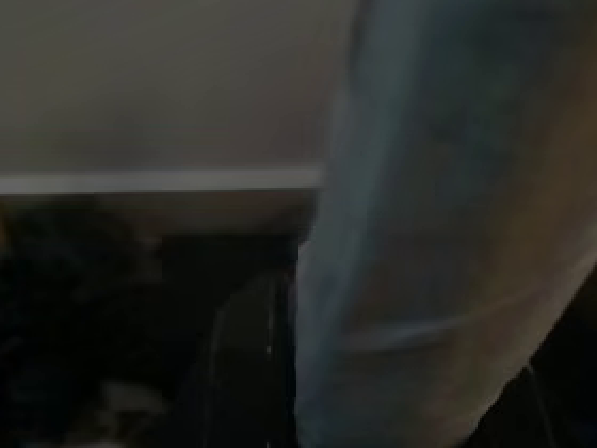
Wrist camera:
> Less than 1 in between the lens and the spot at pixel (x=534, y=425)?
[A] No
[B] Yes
A
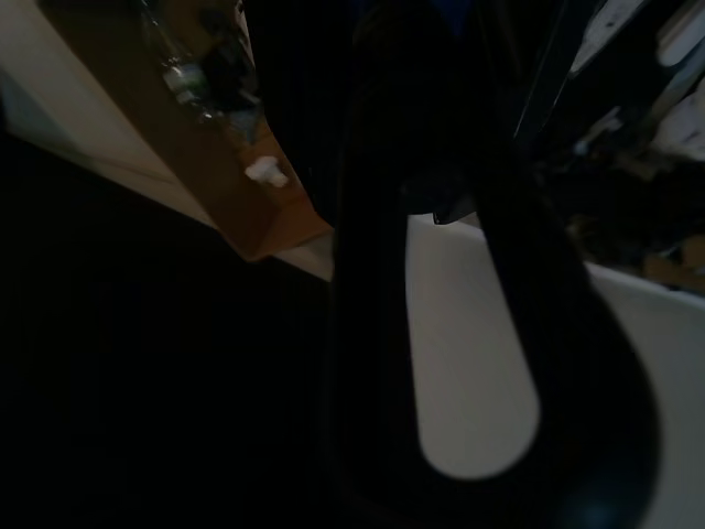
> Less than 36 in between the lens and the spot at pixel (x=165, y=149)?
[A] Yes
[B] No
A
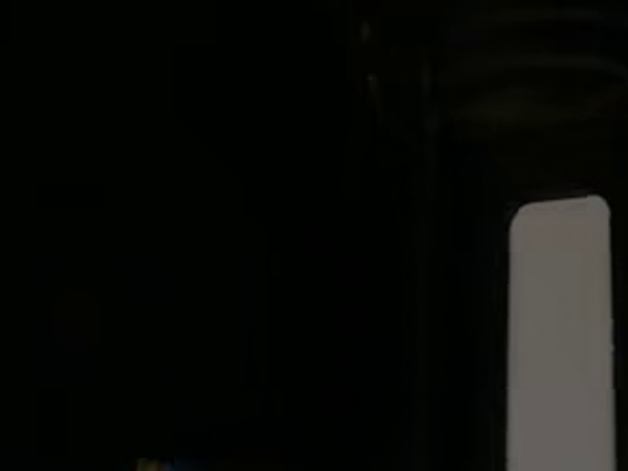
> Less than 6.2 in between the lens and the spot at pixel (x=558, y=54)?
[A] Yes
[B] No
A
